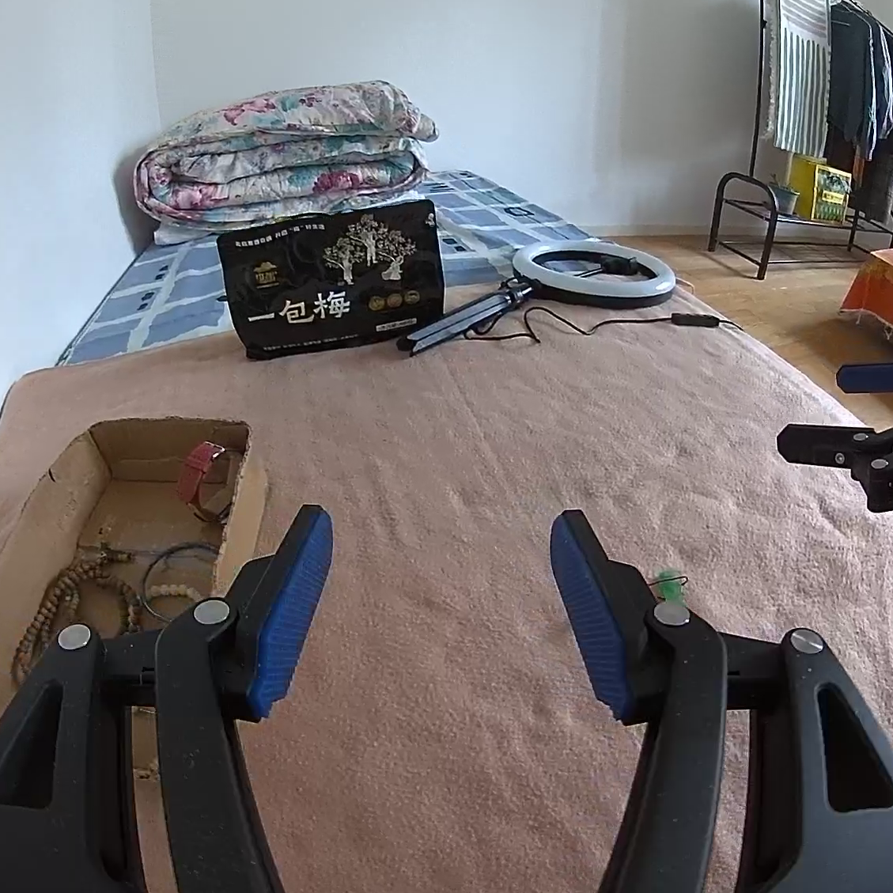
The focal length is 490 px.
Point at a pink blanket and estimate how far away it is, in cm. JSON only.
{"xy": [476, 433], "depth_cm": 42.2}
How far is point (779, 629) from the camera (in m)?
0.24
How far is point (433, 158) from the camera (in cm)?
158.6
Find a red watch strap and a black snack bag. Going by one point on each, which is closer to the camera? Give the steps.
Red watch strap: pixel (199, 469), depth ≈ 30.2 cm
Black snack bag: pixel (338, 291), depth ≈ 51.5 cm
Compare the depths: 30.2 < 51.5
Answer: red watch strap
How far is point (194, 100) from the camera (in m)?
1.23
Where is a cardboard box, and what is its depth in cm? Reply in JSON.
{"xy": [41, 512], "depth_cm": 27.1}
